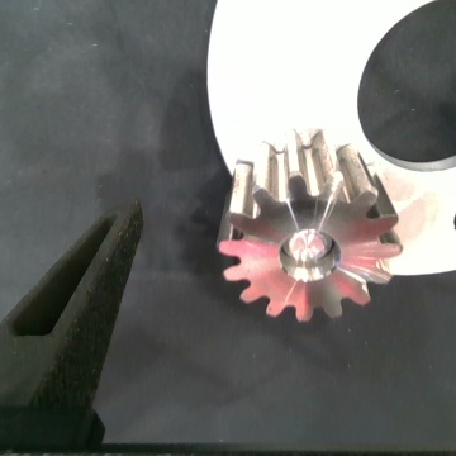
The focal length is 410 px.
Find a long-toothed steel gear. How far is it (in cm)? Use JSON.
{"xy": [308, 234], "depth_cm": 11.5}
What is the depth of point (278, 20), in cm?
11.1
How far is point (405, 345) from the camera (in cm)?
19.1
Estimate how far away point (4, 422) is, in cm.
6.0
